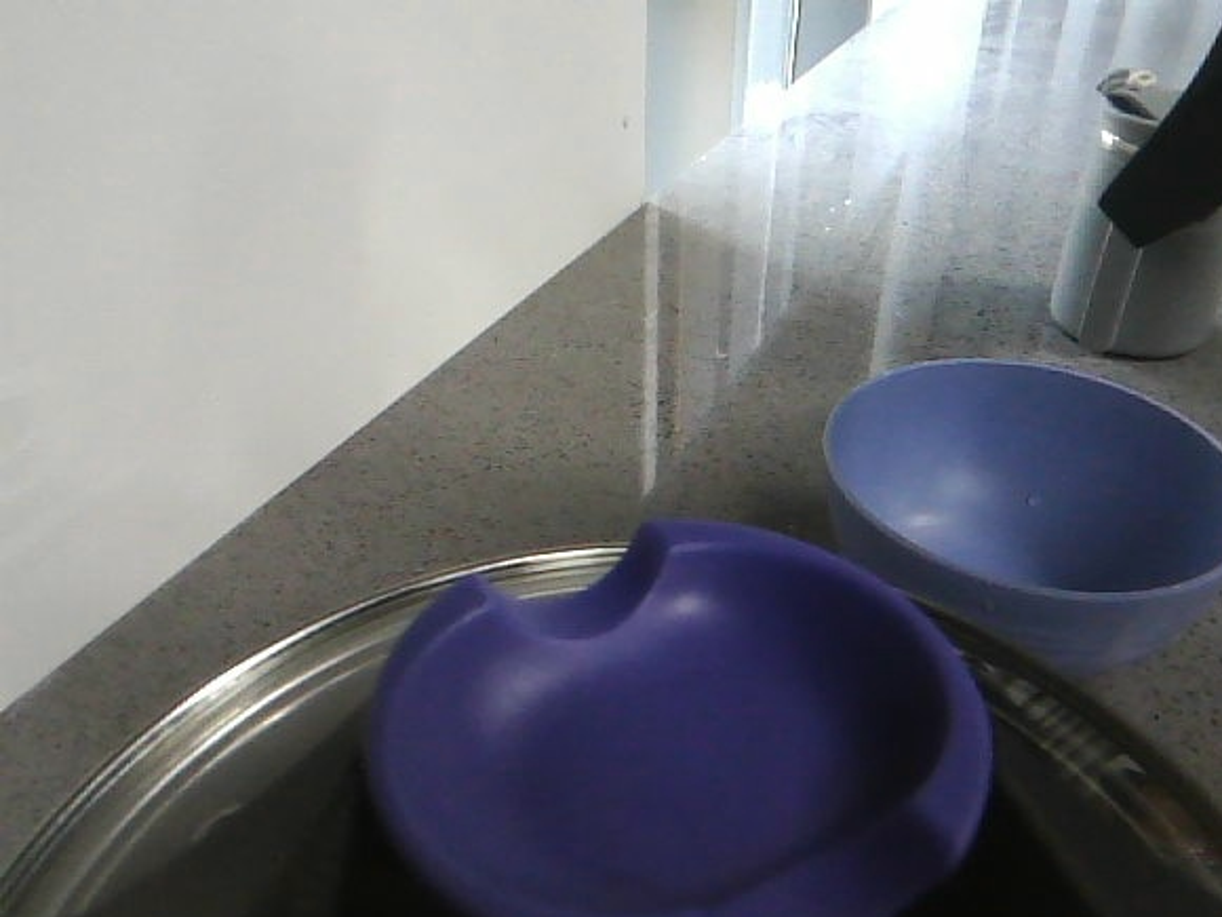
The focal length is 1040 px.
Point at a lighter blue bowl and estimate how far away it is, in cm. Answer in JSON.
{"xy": [1037, 500], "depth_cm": 43.0}
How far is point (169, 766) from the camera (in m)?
0.156
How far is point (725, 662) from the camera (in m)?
0.121
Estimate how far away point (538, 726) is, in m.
0.111
